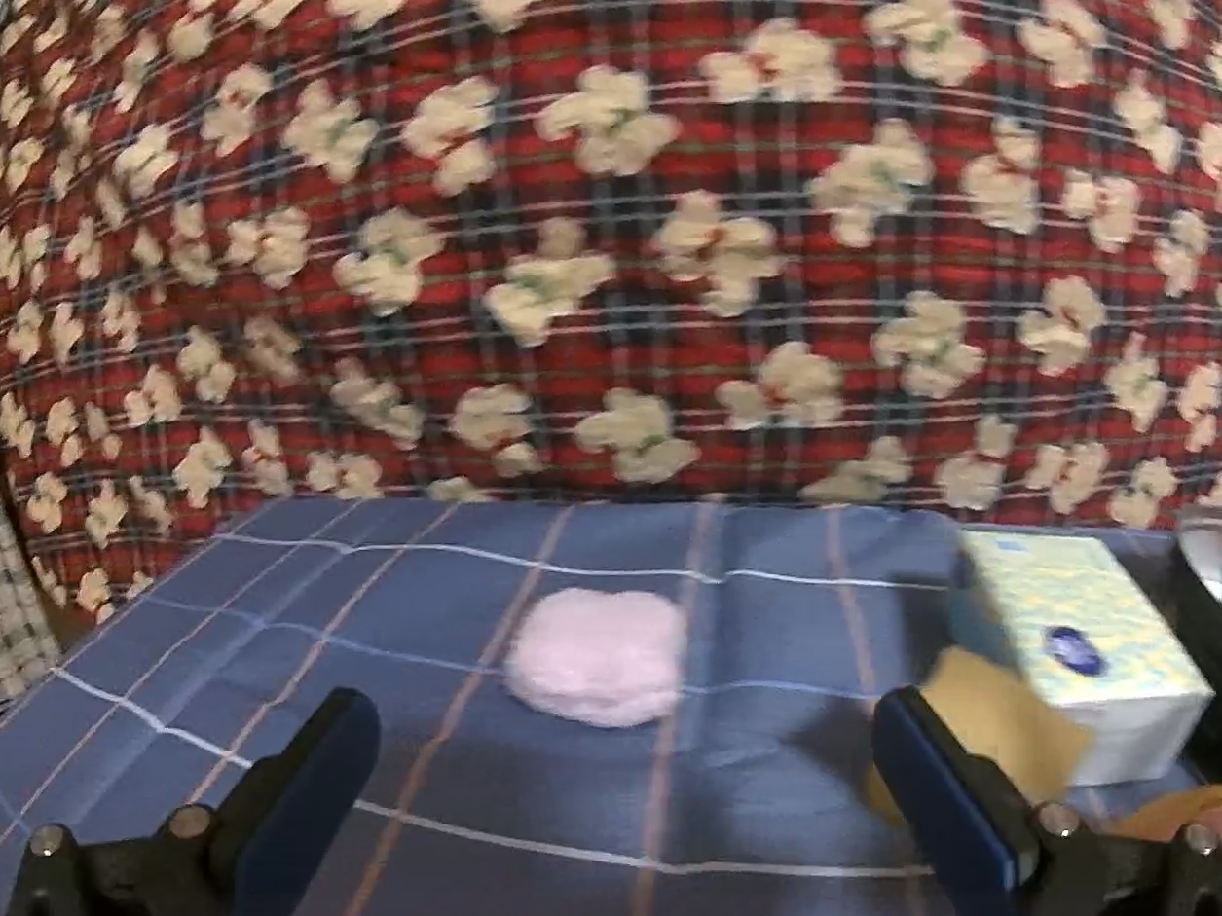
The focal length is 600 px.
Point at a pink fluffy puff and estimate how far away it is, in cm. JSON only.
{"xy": [598, 670], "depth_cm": 22.4}
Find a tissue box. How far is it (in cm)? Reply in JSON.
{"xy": [1082, 670], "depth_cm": 16.2}
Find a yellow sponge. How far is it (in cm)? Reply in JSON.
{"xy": [989, 715], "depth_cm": 14.9}
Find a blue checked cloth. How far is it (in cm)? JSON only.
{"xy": [465, 908], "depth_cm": 15.5}
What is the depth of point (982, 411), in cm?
35.0
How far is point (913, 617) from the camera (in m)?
0.286
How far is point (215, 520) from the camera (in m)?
0.496
